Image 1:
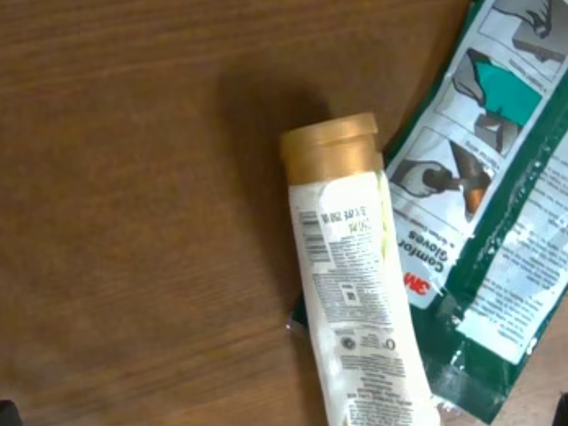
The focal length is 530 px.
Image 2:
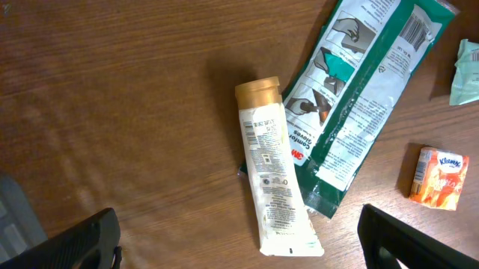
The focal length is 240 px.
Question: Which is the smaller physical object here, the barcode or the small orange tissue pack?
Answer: the barcode

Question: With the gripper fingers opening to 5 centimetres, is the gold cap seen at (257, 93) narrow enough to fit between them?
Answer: yes

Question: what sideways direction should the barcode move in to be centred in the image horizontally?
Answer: left

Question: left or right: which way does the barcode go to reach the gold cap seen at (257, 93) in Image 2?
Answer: left

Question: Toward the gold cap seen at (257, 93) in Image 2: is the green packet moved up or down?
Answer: down

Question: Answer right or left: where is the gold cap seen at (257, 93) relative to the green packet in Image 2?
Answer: left

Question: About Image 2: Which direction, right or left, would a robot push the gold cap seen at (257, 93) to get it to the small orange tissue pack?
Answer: right

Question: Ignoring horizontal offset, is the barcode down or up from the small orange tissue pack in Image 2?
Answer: up

